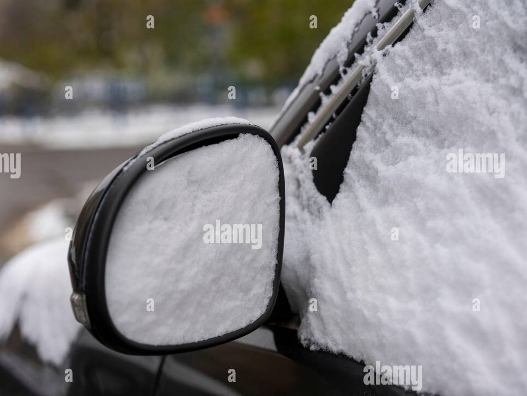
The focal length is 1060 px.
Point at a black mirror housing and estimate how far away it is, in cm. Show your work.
Position in the image: (235, 260)
Edges: (102, 341), (269, 135)
Size in the image = sqrt((269 - 102)**2 + (341 - 135)**2) = 265 px
Physical size ~ 24.0 cm
Depth = focal length * physical size / size in the image = 1060 * 24.0 / 265 = 96.0 cm
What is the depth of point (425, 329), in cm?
94.6
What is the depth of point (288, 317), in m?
0.984
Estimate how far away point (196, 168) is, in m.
0.959
